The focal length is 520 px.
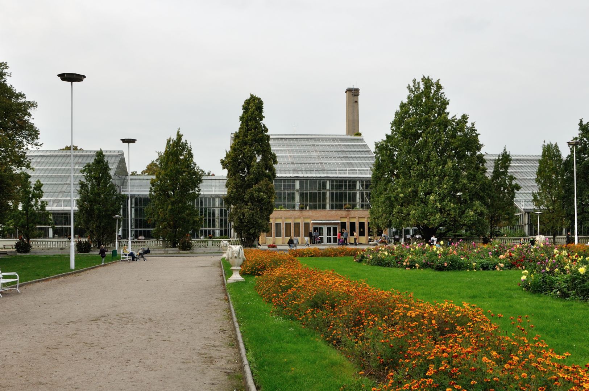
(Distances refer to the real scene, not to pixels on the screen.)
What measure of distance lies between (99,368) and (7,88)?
101 ft

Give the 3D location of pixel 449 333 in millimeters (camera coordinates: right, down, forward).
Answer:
(2182, 1945, 7383)

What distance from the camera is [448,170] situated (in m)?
38.2

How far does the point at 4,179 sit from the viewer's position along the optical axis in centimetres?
2991

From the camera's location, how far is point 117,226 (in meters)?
48.8

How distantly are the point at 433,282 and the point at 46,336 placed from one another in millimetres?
11103

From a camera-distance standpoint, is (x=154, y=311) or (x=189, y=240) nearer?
(x=154, y=311)

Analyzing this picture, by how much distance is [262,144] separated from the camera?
43500 mm

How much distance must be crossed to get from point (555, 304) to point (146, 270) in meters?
21.9

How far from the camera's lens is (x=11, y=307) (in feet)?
47.0

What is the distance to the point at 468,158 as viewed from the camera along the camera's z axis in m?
40.3

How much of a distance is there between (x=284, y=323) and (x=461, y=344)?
4679mm

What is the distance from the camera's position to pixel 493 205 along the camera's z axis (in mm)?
44188

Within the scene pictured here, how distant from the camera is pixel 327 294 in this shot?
1052 cm

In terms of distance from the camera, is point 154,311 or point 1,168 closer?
point 154,311

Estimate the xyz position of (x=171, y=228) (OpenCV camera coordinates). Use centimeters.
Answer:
(-1092, 291, 4653)

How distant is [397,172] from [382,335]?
118ft

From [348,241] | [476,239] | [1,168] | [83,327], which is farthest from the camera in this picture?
[348,241]

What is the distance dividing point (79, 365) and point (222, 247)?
3682cm

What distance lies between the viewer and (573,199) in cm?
4734

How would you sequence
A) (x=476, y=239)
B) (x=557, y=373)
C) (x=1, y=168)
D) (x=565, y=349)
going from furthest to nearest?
(x=476, y=239)
(x=1, y=168)
(x=565, y=349)
(x=557, y=373)

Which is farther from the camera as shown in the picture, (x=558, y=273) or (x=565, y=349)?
(x=558, y=273)

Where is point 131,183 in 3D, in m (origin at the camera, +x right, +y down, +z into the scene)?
(-21.41, -1.59, 68.75)
